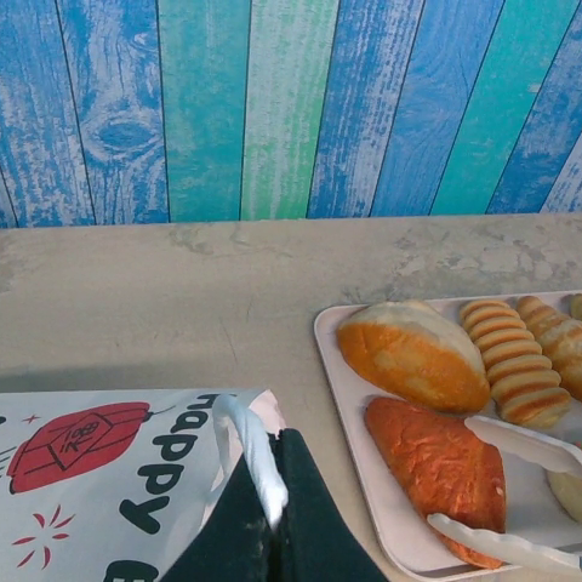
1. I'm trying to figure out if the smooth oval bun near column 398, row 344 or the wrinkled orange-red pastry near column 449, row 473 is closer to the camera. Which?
Pretty sure it's the wrinkled orange-red pastry.
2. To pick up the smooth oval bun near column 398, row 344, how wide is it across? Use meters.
About 0.086 meters, judging by the image.
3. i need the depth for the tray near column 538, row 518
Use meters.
I'd estimate 0.375 meters.
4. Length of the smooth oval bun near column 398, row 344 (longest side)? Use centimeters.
14.1 centimeters.
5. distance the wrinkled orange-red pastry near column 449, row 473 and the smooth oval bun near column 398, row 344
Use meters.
My estimate is 0.116 meters.
